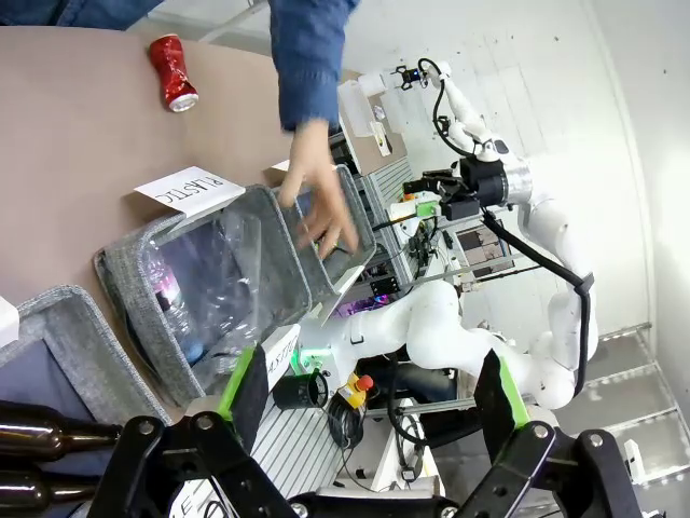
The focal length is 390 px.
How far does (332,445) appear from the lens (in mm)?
991

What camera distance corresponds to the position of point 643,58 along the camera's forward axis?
210.4cm

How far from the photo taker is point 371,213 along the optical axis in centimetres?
197.9

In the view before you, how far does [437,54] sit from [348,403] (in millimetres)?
2997

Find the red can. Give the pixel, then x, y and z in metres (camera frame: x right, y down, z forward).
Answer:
[173,71], at (-0.273, -0.306, 0.526)

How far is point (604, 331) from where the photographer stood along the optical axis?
3.376m

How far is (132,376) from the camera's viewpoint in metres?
0.313

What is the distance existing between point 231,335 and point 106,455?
10.50 inches

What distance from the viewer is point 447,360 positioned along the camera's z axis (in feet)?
2.551

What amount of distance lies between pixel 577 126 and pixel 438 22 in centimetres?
149.0

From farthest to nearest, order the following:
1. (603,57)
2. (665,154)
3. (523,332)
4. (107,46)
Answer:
(523,332)
(603,57)
(665,154)
(107,46)

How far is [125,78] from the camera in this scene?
476mm

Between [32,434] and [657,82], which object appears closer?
[32,434]

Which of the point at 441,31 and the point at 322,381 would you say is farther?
the point at 441,31

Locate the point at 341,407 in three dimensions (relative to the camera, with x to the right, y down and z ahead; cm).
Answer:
(-1.2, 39.6, 104.1)

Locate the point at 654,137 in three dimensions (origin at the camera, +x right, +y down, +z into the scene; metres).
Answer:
(2.526, -1.037, 2.349)

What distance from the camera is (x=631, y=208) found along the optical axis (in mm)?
2889

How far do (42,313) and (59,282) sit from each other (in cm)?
4.9
